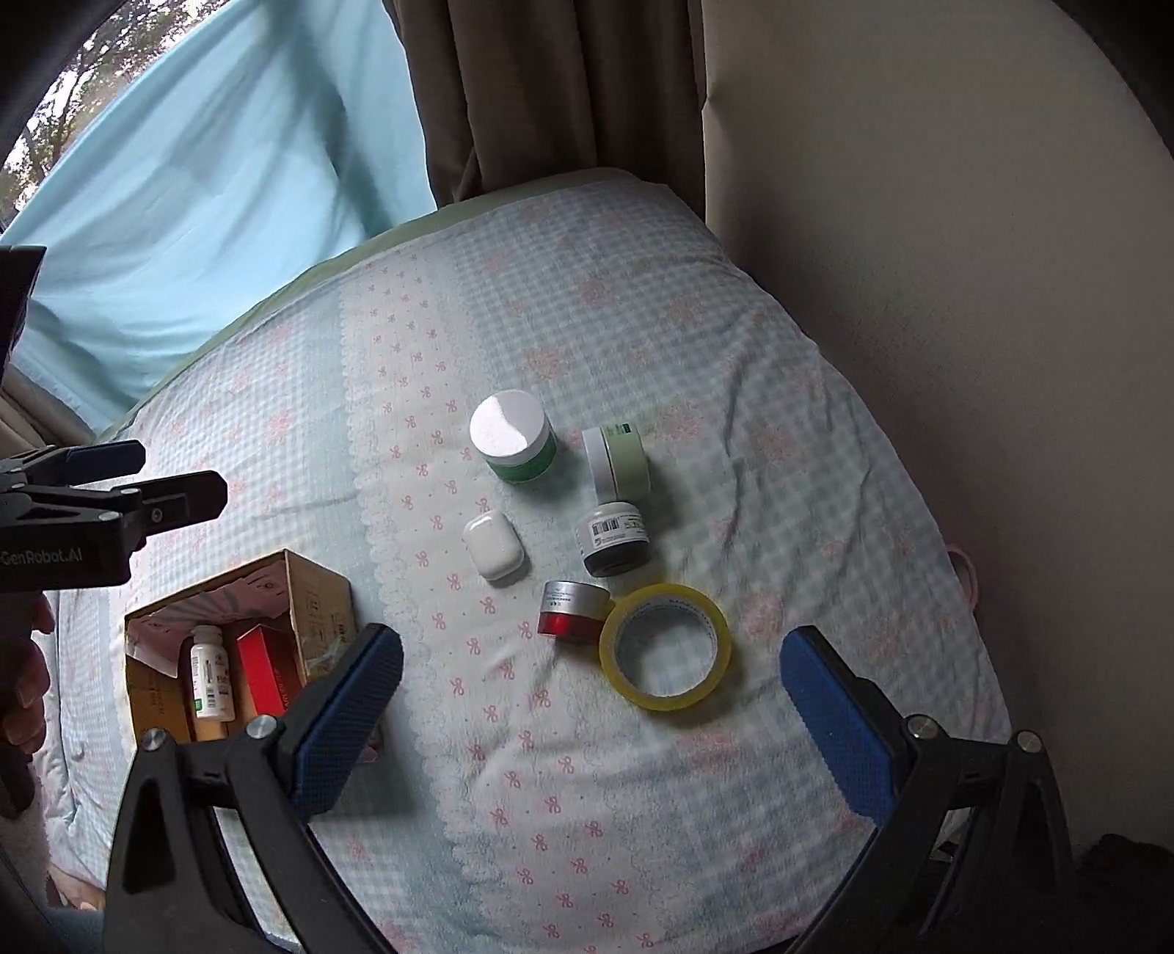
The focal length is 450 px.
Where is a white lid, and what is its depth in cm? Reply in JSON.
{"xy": [513, 437], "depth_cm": 37.3}
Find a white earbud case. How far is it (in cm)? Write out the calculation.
Position in the image: (494, 547)
Opposite edges: (479, 515), (509, 576)
Size in pixels = sqrt((509 - 479)^2 + (576 - 515)^2) = 68 px
Real size: about 5.9 cm
Depth = focal length * real size / size in pixels = 450 * 5.9 / 68 = 39.0 cm
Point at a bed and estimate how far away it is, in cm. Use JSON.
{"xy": [770, 411], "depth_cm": 40.5}
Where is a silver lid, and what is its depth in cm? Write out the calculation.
Position in the image: (572, 610)
Opposite edges: (543, 595), (612, 604)
Size in pixels = sqrt((612 - 543)^2 + (604 - 595)^2) = 70 px
Real size: about 5.3 cm
Depth = focal length * real size / size in pixels = 450 * 5.3 / 70 = 34.1 cm
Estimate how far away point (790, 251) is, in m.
0.581
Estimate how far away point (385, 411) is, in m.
0.461
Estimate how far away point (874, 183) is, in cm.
35.3
